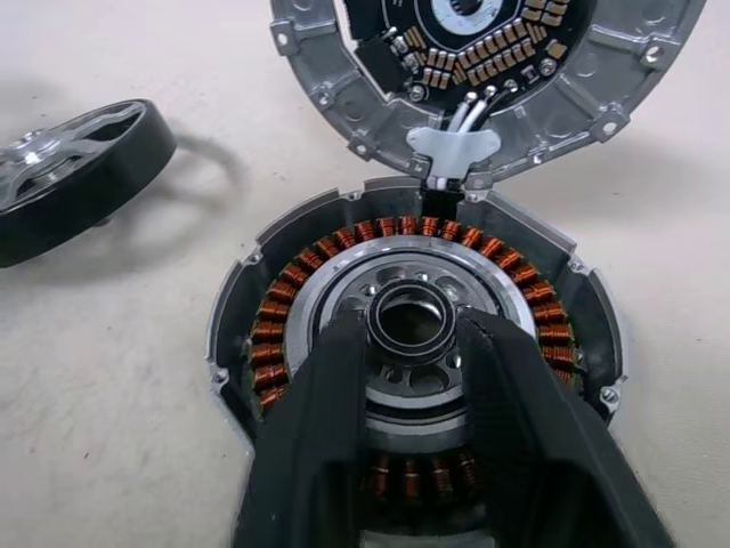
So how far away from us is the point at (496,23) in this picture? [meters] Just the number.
0.105

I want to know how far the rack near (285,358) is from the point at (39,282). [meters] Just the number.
not visible

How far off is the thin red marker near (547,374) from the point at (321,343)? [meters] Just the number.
not found

